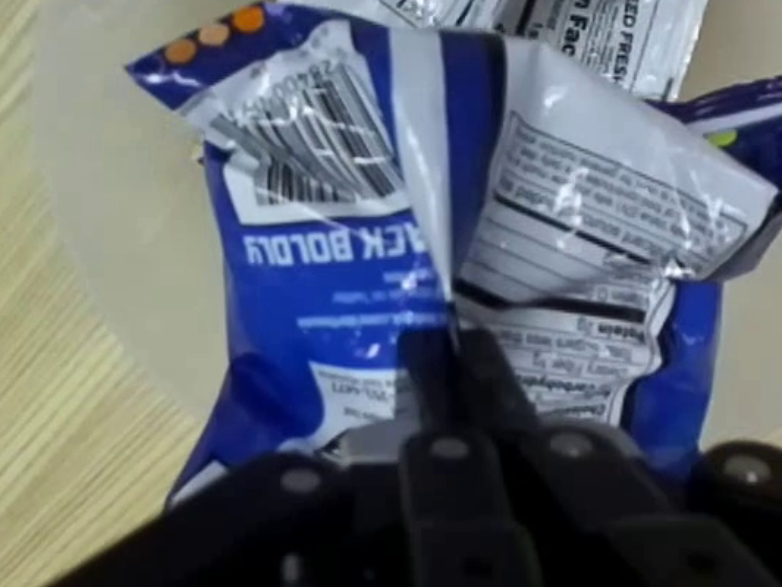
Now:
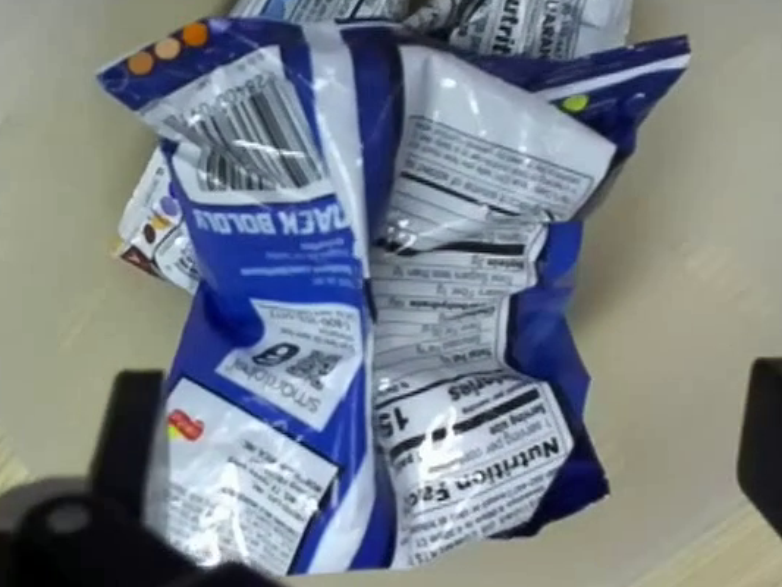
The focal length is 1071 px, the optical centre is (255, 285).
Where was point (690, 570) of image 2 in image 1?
hidden
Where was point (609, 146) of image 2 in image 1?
moved
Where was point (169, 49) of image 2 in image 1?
moved
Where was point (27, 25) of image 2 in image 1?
out of view
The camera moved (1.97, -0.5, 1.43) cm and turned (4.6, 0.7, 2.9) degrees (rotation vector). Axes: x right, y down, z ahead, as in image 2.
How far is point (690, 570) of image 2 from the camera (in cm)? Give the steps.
In image 1: hidden, so can't triangulate
Depth by eye: about 34.0 cm
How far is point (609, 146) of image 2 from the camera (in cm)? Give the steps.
In image 1: it moved, so can't triangulate
Depth by eye: about 22.8 cm
